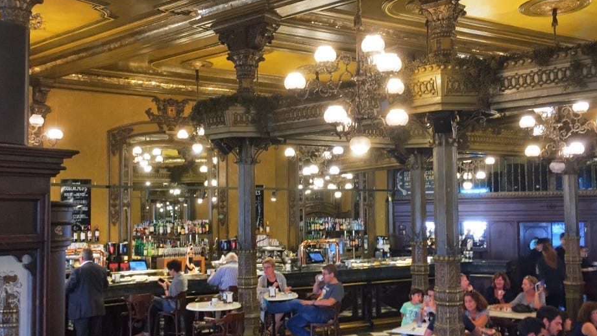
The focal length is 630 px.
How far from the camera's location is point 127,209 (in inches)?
530

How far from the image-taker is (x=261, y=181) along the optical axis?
15.7 meters

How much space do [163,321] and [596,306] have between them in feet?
20.2

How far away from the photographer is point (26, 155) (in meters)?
2.64

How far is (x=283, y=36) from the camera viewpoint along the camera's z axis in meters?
9.60

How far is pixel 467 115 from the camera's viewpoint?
19.5 feet

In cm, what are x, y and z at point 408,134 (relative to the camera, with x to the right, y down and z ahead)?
(174, -53, 998)

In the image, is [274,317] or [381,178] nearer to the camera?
[274,317]

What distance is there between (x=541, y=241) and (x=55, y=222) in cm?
944

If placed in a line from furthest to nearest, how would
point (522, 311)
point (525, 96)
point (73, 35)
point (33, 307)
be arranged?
point (73, 35), point (522, 311), point (525, 96), point (33, 307)

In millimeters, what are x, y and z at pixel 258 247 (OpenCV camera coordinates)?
(-862, 1716, 13551)

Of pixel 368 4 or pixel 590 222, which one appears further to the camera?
pixel 590 222

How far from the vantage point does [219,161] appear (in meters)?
14.9

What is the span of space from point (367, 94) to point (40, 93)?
28.2 feet

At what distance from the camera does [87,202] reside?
511 inches

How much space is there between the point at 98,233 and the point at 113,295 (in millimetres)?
4231

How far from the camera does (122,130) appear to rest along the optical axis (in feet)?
44.4

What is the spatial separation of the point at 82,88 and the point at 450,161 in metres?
9.17

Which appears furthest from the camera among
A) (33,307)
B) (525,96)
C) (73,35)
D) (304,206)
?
(304,206)

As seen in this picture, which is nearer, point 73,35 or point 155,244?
point 73,35

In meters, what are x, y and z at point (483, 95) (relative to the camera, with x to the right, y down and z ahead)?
(1.68, -0.66, 5.72)

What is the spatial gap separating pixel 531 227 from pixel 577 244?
4643mm

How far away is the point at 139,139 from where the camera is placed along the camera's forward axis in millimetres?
13938
